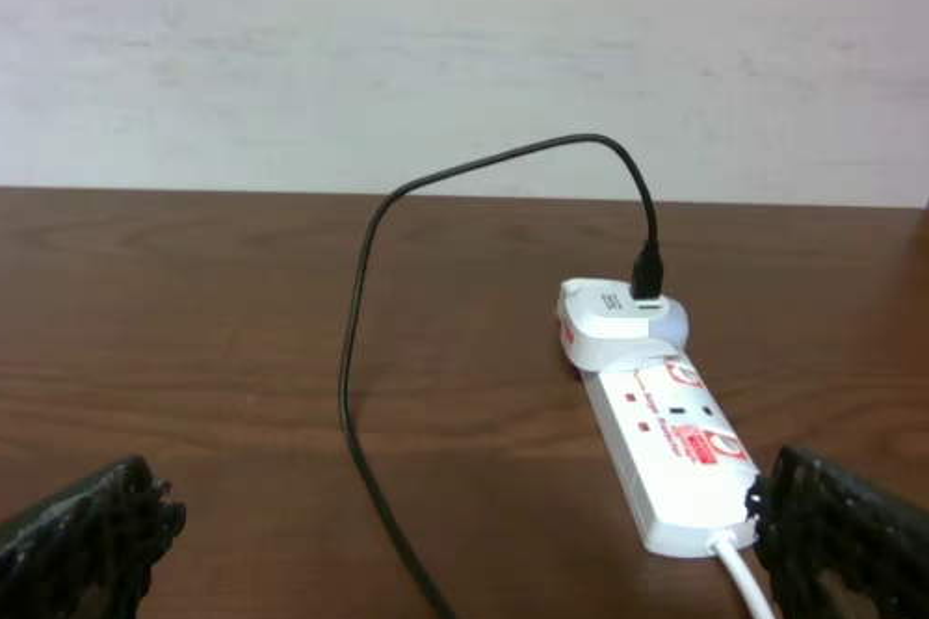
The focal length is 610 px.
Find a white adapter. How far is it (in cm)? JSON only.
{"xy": [688, 471], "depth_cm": 28.4}
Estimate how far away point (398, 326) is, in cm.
41.7
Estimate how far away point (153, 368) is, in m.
0.369
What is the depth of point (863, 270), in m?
0.515
